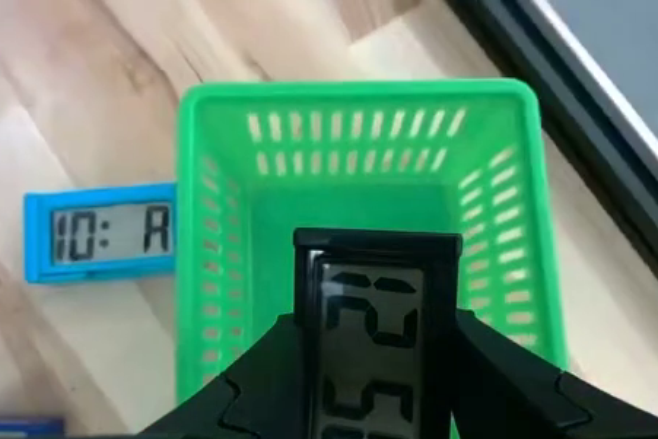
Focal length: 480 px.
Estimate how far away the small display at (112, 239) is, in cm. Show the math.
Actual size ≈ 2.1 cm
Edge pixels: (109, 206), (114, 260)
Size in the image = √((114 - 109)² + (260 - 206)²) = 54 px
Distance = focal length × actual size / size in the image = 480 × 2.1 / 54 = 18.7 cm
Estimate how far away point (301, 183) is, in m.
0.194
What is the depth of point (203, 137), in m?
0.152
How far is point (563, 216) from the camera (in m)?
0.203
